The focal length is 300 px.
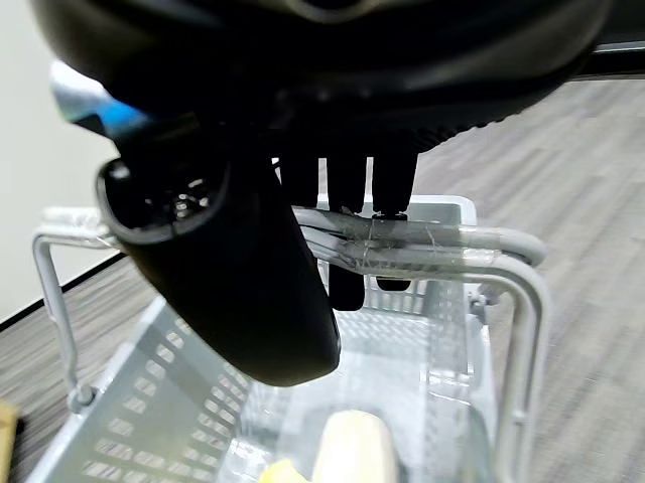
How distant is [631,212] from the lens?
846 millimetres

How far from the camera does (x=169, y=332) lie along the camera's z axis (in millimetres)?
305

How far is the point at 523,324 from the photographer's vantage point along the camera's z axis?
0.128 meters

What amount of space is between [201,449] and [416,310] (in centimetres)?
30.8

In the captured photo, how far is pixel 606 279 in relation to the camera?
71.3 cm

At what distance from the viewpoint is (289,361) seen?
0.080m

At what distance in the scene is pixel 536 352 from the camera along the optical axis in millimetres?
137

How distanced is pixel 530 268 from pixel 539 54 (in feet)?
0.252

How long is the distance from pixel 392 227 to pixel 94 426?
0.931 ft

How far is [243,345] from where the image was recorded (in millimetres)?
72

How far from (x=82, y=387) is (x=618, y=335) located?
87.5 cm

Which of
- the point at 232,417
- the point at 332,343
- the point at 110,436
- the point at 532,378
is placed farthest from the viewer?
the point at 232,417

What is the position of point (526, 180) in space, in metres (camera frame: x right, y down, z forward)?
(0.725, -0.251, 1.075)

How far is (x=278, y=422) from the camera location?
0.374 m

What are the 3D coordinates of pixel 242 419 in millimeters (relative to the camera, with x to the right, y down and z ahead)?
(-100, 213, 386)

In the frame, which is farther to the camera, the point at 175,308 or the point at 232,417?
the point at 232,417

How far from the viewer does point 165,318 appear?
0.992 feet

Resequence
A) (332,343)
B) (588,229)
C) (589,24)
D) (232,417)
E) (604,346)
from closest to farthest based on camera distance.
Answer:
(589,24) → (332,343) → (232,417) → (604,346) → (588,229)

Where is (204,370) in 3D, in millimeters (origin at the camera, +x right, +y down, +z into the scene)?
(-131, 133, 340)

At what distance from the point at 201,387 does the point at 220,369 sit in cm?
3.2

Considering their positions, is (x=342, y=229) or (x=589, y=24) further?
(x=342, y=229)
